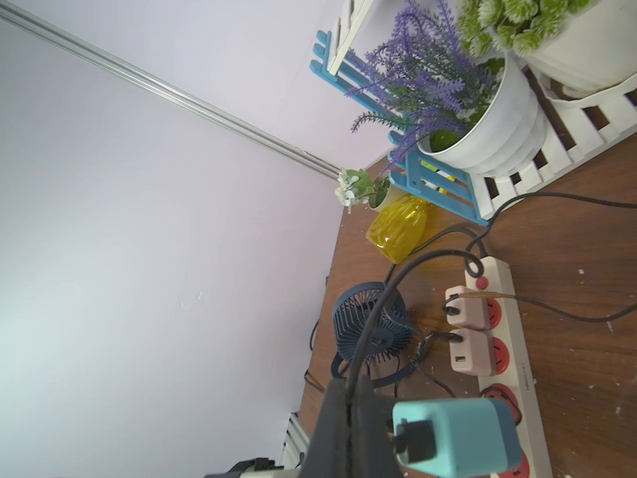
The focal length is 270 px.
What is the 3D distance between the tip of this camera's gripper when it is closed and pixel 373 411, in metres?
0.023

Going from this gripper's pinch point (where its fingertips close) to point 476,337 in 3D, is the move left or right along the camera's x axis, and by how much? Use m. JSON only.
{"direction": "right", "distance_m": 0.155}

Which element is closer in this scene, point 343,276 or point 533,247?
point 533,247

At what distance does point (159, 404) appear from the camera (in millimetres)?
658

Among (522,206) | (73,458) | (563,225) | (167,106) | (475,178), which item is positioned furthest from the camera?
(167,106)

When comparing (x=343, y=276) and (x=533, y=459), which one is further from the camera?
(x=343, y=276)

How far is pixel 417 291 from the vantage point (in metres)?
0.454

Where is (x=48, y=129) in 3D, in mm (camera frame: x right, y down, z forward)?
(-611, -232, 669)

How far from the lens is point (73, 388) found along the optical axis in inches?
24.02

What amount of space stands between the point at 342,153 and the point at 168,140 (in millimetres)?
487

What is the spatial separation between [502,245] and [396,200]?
18.7 centimetres

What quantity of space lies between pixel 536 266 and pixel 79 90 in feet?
3.261

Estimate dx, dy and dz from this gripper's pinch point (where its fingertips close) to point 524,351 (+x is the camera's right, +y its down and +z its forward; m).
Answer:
(0.210, 0.061, 0.170)

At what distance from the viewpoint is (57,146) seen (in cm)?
67.1

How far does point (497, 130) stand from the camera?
0.909 feet

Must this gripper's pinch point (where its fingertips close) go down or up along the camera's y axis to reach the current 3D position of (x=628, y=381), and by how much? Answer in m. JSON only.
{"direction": "down", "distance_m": 0.061}

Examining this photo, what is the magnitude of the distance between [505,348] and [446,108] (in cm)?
24.4

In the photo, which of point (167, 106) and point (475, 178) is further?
point (167, 106)

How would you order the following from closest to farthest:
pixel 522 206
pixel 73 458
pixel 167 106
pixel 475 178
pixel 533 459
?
pixel 533 459 → pixel 522 206 → pixel 475 178 → pixel 73 458 → pixel 167 106

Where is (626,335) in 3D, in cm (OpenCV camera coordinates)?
(26.7, 7.8, 20.7)

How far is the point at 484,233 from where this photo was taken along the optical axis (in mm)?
358

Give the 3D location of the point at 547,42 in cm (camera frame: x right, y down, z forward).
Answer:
(21.7, -17.4, 23.6)

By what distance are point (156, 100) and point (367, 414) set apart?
0.916 metres

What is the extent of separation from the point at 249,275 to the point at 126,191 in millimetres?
358

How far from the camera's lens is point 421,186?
1.101ft

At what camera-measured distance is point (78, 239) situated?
658 mm

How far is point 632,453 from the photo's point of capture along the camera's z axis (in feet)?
0.616
